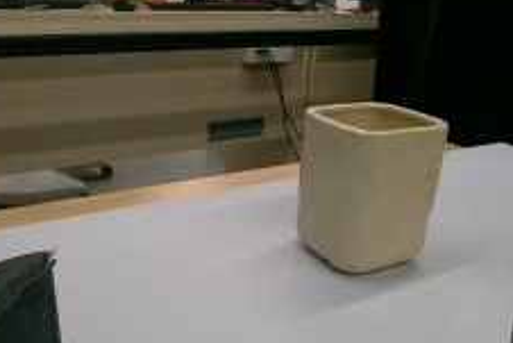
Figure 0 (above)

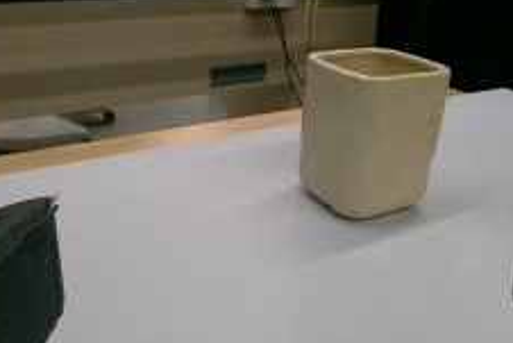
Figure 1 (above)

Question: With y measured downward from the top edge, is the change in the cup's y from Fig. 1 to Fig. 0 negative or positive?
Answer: Positive.

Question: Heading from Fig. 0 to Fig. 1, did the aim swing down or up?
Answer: Down.

